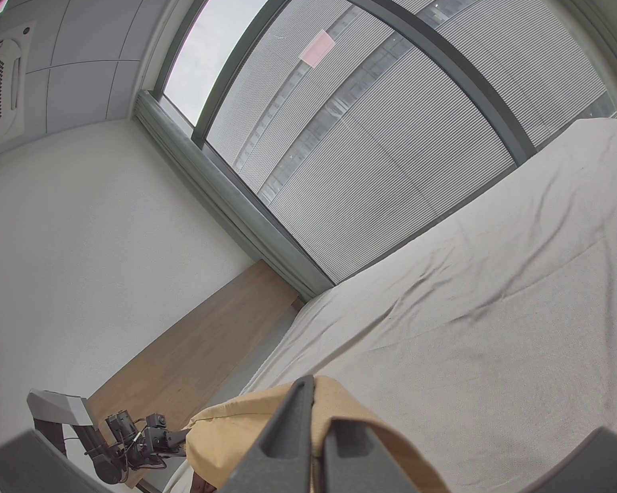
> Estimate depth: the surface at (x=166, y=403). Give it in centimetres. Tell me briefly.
Roughly 64.7 cm.
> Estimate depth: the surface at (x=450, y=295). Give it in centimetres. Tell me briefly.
Roughly 42.7 cm.
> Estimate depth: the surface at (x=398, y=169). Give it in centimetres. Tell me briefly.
Roughly 103.7 cm.
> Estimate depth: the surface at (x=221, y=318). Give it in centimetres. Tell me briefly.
Roughly 107.3 cm.
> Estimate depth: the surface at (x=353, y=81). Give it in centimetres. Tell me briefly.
Roughly 96.2 cm.
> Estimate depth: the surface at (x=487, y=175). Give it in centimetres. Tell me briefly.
Roughly 82.0 cm.
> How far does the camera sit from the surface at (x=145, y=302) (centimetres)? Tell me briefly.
Estimated at 90.8 cm.
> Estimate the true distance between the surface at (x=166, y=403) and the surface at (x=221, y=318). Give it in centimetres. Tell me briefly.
That's roughly 53.0 cm.
